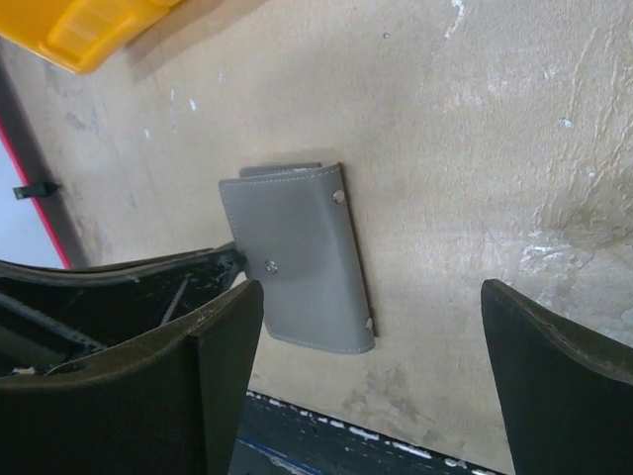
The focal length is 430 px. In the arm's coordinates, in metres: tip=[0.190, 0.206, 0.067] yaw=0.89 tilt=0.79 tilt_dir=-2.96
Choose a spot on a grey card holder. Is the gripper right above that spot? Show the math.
Grey card holder: at (300, 252)
Where the gripper would land: (450, 237)
Error right in the image ≈ -0.078 m
Error up in the image ≈ -0.023 m
Image right, in the arm's axes = (cos(yaw), sin(yaw)) = (cos(0.89), sin(0.89)) = (0.629, 0.777)
Image up, in the arm's axes = (-sin(yaw), cos(yaw)) = (-0.777, 0.629)
Move = error right × image right + error up × image up = -0.078 × (0.629, 0.777) + (-0.023) × (-0.777, 0.629) = (-0.031, -0.075) m
New position = tip + move = (0.190, 0.206) + (-0.031, -0.075) = (0.159, 0.131) m
Length of the move = √((-0.031)² + (-0.075)²) = 0.081 m
Lined up (within 0.02 m)? 0.081 ≥ 0.02, so no
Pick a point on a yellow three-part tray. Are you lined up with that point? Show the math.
Yellow three-part tray: at (77, 30)
Where the gripper would land: (450, 237)
Error right in the image ≈ -0.215 m
Error up in the image ≈ 0.088 m
Image right, in the arm's axes = (cos(yaw), sin(yaw)) = (cos(0.89), sin(0.89)) = (0.629, 0.777)
Image up, in the arm's axes = (-sin(yaw), cos(yaw)) = (-0.777, 0.629)
Move = error right × image right + error up × image up = -0.215 × (0.629, 0.777) + 0.088 × (-0.777, 0.629) = (-0.204, -0.112) m
New position = tip + move = (0.190, 0.206) + (-0.204, -0.112) = (-0.014, 0.094) m
Length of the move = √((-0.204)² + (-0.112)²) = 0.233 m
Lined up (within 0.02 m)? 0.233 ≥ 0.02, so no
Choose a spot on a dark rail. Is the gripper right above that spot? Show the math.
Dark rail: at (344, 435)
Where the gripper would land: (450, 237)
Error right in the image ≈ -0.071 m
Error up in the image ≈ -0.172 m
Image right, in the arm's axes = (cos(yaw), sin(yaw)) = (cos(0.89), sin(0.89)) = (0.629, 0.777)
Image up, in the arm's axes = (-sin(yaw), cos(yaw)) = (-0.777, 0.629)
Move = error right × image right + error up × image up = -0.071 × (0.629, 0.777) + (-0.172) × (-0.777, 0.629) = (0.089, -0.163) m
New position = tip + move = (0.190, 0.206) + (0.089, -0.163) = (0.279, 0.043) m
Length of the move = √(0.089² + (-0.163)²) = 0.186 m
Lined up (within 0.02 m)? 0.186 ≥ 0.02, so no
